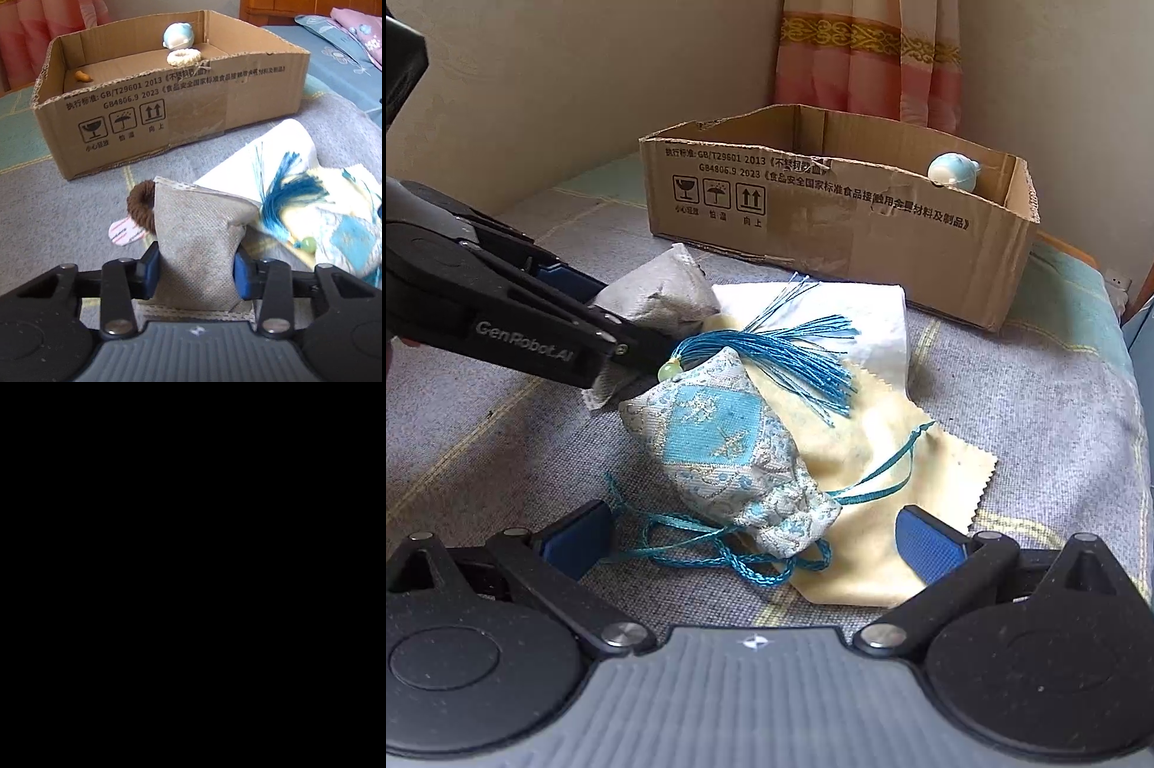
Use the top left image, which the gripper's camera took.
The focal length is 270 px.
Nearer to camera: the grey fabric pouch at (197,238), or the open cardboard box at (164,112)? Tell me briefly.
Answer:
The nearer one is the grey fabric pouch.
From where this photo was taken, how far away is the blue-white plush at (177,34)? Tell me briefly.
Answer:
Approximately 35.0cm.
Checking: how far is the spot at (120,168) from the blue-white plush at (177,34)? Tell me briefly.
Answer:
It's about 24.7cm.
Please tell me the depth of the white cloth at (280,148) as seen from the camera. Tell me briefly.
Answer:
20.0cm from the camera.
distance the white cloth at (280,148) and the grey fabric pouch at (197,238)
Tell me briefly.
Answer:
Close to 10.6cm.
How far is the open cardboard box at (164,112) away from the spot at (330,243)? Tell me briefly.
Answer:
About 15.6cm, straight-line.
